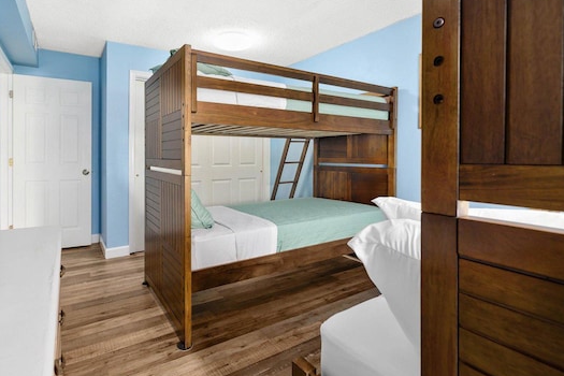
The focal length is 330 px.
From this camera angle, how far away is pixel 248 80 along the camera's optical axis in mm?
2230

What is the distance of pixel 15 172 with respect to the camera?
3.46 metres

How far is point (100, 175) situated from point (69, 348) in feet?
8.51

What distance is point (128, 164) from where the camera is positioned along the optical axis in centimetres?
359

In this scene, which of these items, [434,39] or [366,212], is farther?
[366,212]

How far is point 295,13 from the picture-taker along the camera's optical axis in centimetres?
290

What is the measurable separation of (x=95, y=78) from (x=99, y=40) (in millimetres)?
726

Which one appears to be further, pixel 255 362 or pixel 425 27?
pixel 255 362

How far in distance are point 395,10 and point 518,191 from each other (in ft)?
9.53

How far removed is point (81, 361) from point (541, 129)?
6.93 feet

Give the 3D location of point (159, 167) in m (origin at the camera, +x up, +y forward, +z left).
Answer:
(0.15, 2.36, 0.89)

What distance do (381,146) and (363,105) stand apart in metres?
0.56

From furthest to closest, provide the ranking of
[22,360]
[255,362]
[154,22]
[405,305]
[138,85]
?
[138,85]
[154,22]
[255,362]
[405,305]
[22,360]

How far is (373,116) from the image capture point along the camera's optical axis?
9.81ft

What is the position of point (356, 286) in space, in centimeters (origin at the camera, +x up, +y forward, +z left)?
(-84, 286, -62)

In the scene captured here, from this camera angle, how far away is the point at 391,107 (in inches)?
123

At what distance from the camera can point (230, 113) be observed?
2.03m

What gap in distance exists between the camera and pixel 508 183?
1.65ft

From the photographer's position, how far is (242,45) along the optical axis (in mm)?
3410

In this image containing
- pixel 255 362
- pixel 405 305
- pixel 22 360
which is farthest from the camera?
pixel 255 362

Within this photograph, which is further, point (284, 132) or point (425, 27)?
point (284, 132)

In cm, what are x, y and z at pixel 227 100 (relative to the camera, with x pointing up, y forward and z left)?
(54, 205, 34)

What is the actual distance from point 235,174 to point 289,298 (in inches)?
87.8
